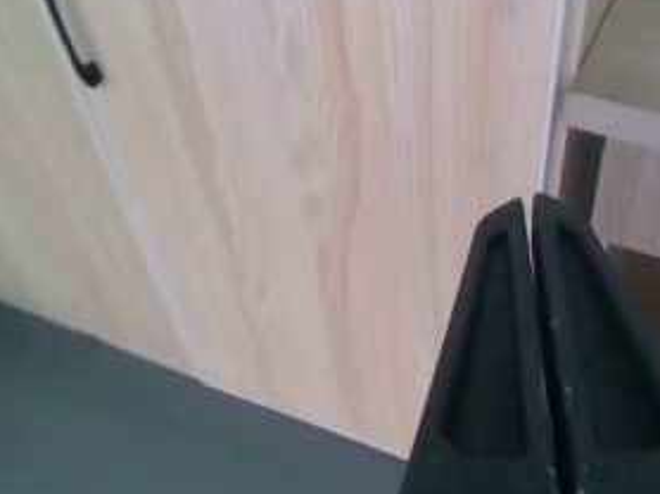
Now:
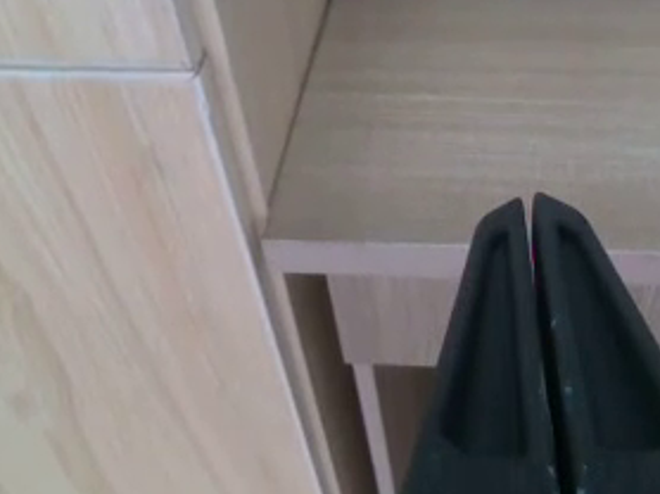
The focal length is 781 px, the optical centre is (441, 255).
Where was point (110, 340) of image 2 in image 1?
[408, 163]
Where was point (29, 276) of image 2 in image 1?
[370, 89]
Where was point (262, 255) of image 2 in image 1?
[562, 106]
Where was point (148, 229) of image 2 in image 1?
[479, 65]
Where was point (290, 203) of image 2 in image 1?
[595, 72]
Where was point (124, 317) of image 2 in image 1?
[428, 143]
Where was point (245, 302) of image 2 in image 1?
[531, 152]
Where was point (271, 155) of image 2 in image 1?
[590, 30]
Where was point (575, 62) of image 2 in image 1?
out of view
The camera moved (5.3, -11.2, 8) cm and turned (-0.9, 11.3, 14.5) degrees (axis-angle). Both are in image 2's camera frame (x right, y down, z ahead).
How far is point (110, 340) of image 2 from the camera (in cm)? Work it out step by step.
Same point in image 1: (408, 163)
Lens distortion: small
With the camera's turn undone = (408, 163) rotated by (0.9, -11.3, -14.5) degrees = (227, 179)
Disparity in y = 179 - 340 = -161 px
Pixels from centre = 179 - 255 = -76 px
Depth = (focal length · move down - pixels from centre · move ahead) / disparity = (781 · (-11.2) - (-76) · 8) / (-161) = (-8747.2 - (-608)) / (-161) = -8139.2 / (-161) = 50.6 cm
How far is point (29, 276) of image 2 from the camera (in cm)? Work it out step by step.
Same point in image 1: (370, 89)
Lens distortion: small
With the camera's turn undone = (370, 89) rotated by (0.9, -11.3, -14.5) degrees = (167, 113)
Disparity in y = 113 - 276 = -163 px
Pixels from centre = 113 - 255 = -142 px
Depth = (focal length · move down - pixels from centre · move ahead) / disparity = (781 · (-11.2) - (-142) · 8) / (-163) = (-8747.2 - (-1136)) / (-163) = -7611.2 / (-163) = 46.7 cm
